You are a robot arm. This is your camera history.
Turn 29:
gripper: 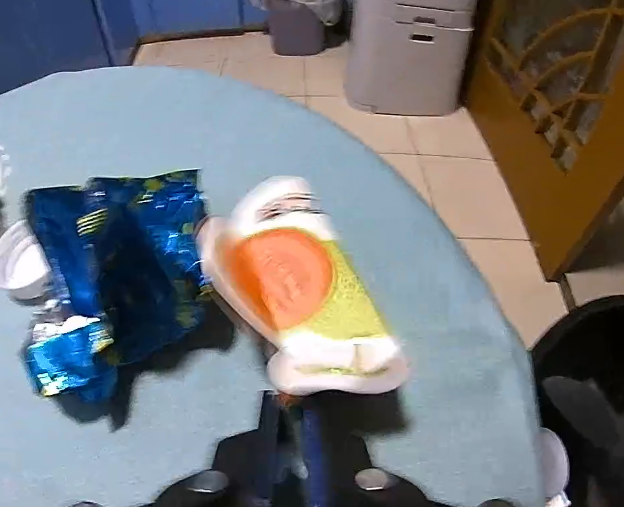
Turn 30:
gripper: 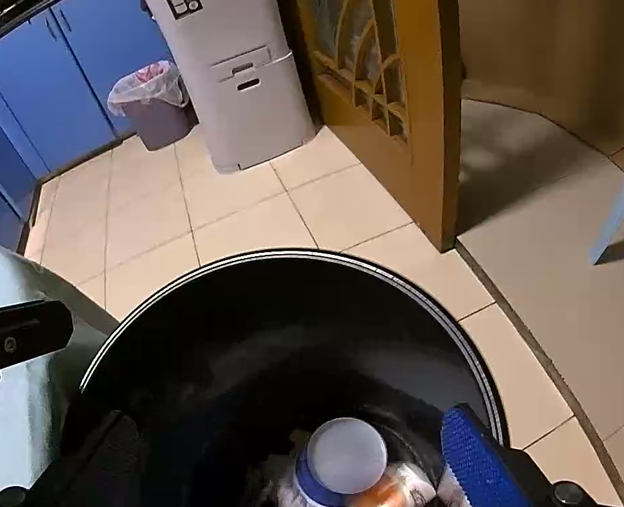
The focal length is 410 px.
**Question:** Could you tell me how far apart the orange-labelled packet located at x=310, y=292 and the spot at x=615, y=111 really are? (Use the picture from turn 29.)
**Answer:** around 79.0 centimeters

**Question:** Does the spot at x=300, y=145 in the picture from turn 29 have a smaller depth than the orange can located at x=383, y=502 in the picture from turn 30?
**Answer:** yes

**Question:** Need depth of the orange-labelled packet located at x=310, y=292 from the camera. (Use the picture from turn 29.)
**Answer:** around 10.9 centimeters

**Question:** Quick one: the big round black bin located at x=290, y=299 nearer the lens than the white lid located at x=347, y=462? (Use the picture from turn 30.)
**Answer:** yes

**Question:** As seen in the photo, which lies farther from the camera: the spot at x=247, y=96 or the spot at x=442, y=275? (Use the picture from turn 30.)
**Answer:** the spot at x=247, y=96

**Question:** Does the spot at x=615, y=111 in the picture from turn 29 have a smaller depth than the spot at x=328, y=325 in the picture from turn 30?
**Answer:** no

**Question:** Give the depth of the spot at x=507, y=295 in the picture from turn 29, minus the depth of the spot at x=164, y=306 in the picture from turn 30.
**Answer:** 62.5 centimeters

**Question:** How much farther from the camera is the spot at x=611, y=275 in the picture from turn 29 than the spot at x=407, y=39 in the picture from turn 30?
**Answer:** 20.4 centimeters

